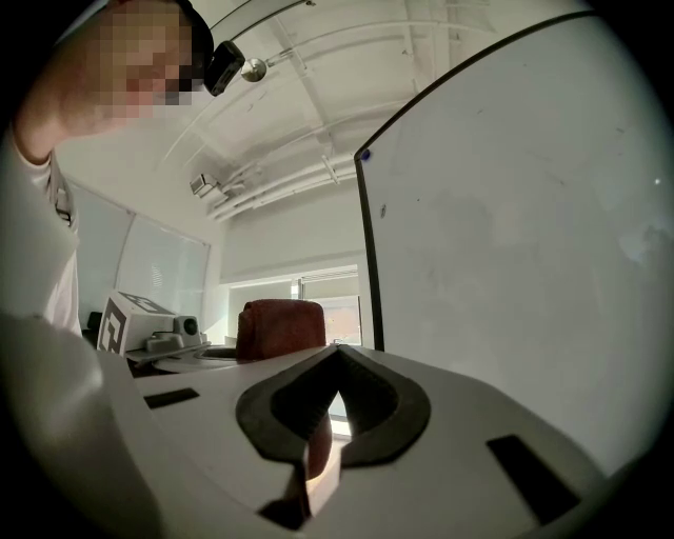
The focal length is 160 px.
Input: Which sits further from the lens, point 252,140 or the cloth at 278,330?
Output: Looking at the cloth at 278,330 and point 252,140, the one further back is point 252,140.
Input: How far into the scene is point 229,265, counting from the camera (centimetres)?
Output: From where the picture was taken, point 229,265 is about 225.3 centimeters away.
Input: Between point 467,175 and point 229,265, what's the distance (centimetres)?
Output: A straight line from point 467,175 to point 229,265 would be 283.7 centimeters long.
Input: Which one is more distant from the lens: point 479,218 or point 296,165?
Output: As for point 479,218 and point 296,165, the farther away is point 296,165.
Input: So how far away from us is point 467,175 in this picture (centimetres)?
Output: The camera is separated from point 467,175 by 15.5 centimeters.
